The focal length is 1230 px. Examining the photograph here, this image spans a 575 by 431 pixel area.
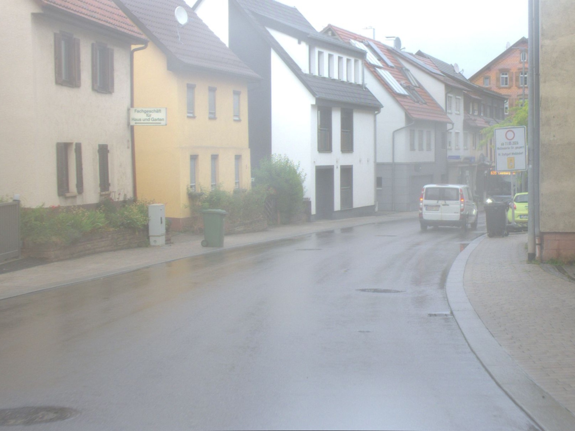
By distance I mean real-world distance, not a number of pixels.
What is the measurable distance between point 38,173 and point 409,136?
4808cm

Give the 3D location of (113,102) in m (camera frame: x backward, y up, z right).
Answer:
(-33.10, 3.02, -4.67)

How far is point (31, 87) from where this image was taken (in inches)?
1112

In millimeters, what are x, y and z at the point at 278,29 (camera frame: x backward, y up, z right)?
(-57342, 8601, -407)

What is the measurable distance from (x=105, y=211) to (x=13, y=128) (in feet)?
11.2

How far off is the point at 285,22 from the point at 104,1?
24549mm

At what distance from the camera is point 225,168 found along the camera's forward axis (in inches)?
1762

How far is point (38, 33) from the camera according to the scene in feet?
92.5

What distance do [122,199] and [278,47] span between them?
25.3 m

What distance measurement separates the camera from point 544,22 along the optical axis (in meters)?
26.4

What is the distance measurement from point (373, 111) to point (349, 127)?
4.87 metres

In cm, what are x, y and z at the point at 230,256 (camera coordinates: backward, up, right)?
(-3483, -115, -160)

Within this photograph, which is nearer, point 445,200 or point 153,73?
point 153,73

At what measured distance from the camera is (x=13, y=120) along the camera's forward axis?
28.4 m

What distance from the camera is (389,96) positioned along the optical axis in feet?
245

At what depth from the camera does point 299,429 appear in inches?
319

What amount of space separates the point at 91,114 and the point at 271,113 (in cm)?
2594

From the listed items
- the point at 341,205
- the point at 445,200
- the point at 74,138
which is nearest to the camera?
the point at 74,138

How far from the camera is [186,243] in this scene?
35404 mm

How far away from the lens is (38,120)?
92.7 feet

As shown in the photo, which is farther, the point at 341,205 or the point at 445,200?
the point at 341,205

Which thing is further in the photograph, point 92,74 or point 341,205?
point 341,205

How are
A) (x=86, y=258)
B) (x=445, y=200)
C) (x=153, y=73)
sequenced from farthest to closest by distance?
(x=445, y=200) > (x=153, y=73) > (x=86, y=258)
